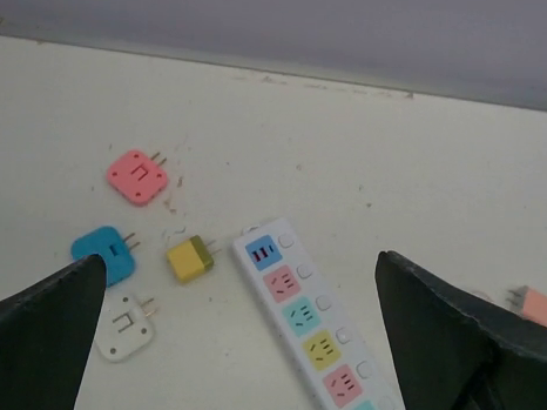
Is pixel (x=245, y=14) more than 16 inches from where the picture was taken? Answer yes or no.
Yes.

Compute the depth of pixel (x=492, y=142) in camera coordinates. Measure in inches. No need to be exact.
28 inches.

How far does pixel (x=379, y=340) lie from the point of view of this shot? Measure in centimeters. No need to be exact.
55 centimeters.

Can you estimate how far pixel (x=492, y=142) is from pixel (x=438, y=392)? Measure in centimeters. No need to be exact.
70 centimeters.

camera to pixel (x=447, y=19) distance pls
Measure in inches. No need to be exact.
25 inches.

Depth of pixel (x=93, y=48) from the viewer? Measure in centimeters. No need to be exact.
64 centimeters.

